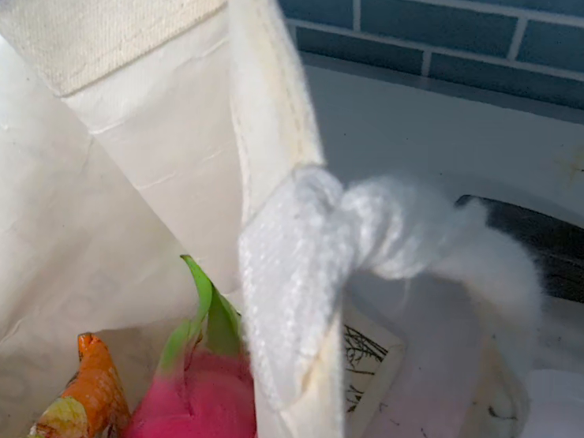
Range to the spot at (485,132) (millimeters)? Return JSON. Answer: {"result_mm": 471}
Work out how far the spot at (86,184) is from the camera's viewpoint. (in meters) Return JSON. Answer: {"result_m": 0.213}
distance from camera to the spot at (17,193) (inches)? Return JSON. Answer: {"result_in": 8.3}
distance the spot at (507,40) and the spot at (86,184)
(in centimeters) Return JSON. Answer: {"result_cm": 37.6}
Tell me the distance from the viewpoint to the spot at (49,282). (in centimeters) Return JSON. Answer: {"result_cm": 23.8}
